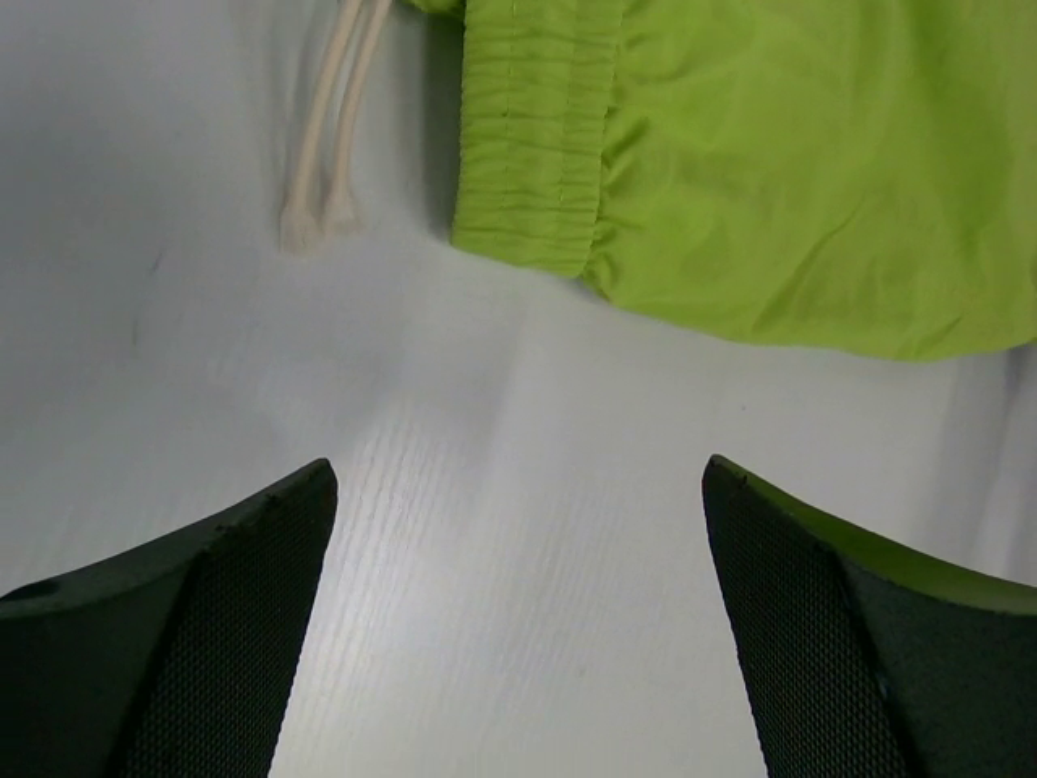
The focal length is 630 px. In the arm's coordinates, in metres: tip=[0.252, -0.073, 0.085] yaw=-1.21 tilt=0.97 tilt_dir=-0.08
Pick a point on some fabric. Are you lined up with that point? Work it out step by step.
Fabric: at (757, 170)
Where the gripper would land if it went straight down: (404, 431)
Error right in the image ~ 0.119 m
Error up in the image ~ 0.092 m
Image right, in the arm's axes = (cos(yaw), sin(yaw)) = (cos(-1.21), sin(-1.21)) = (0.353, -0.936)
Image up, in the arm's axes = (-sin(yaw), cos(yaw)) = (0.936, 0.353)
Move = error right * image right + error up * image up = 0.119 * (0.353, -0.936) + 0.092 * (0.936, 0.353) = (0.128, -0.079) m
Goal = tip + move = (0.252, -0.073) + (0.128, -0.079) = (0.380, -0.152) m
Distance to move = sqrt(0.128**2 + (-0.079)**2) = 0.150 m
Lined up (within 0.02 m)? 0.150 >= 0.02, so no
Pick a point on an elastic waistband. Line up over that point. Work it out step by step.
Elastic waistband: at (538, 55)
Where the gripper would land if it went straight down: (404, 431)
Error right in the image ~ 0.020 m
Error up in the image ~ 0.108 m
Image right, in the arm's axes = (cos(yaw), sin(yaw)) = (cos(-1.21), sin(-1.21)) = (0.353, -0.936)
Image up, in the arm's axes = (-sin(yaw), cos(yaw)) = (0.936, 0.353)
Move = error right * image right + error up * image up = 0.020 * (0.353, -0.936) + 0.108 * (0.936, 0.353) = (0.108, 0.019) m
Goal = tip + move = (0.252, -0.073) + (0.108, 0.019) = (0.360, -0.054) m
Distance to move = sqrt(0.108**2 + 0.019**2) = 0.110 m
Lined up before the move (within 0.02 m)? 0.110 >= 0.02, so no
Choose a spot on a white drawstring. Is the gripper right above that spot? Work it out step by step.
White drawstring: at (341, 209)
Where the gripper would land if it went straight down: (404, 431)
Error right in the image ~ -0.021 m
Error up in the image ~ 0.070 m
Image right, in the arm's axes = (cos(yaw), sin(yaw)) = (cos(-1.21), sin(-1.21)) = (0.353, -0.936)
Image up, in the arm's axes = (-sin(yaw), cos(yaw)) = (0.936, 0.353)
Move = error right * image right + error up * image up = -0.021 * (0.353, -0.936) + 0.070 * (0.936, 0.353) = (0.058, 0.044) m
Goal = tip + move = (0.252, -0.073) + (0.058, 0.044) = (0.310, -0.029) m
Distance to move = sqrt(0.058**2 + 0.044**2) = 0.073 m
Lined up (within 0.02 m)? 0.073 >= 0.02, so no
